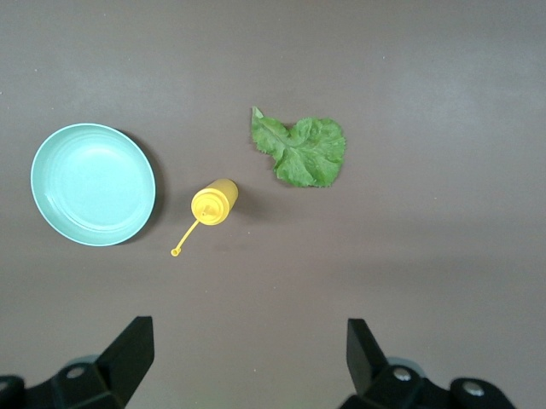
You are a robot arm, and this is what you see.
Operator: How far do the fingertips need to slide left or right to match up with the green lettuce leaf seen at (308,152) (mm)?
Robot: right by 68 mm
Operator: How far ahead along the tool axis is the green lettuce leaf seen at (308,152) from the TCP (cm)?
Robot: 38.1 cm
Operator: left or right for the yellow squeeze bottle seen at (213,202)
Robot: left
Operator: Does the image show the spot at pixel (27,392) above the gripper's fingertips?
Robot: no
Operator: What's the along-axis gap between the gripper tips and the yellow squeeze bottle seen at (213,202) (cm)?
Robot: 24.4 cm
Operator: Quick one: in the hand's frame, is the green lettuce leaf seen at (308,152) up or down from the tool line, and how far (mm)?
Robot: up by 101 mm
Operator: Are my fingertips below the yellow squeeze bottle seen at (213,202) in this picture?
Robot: yes
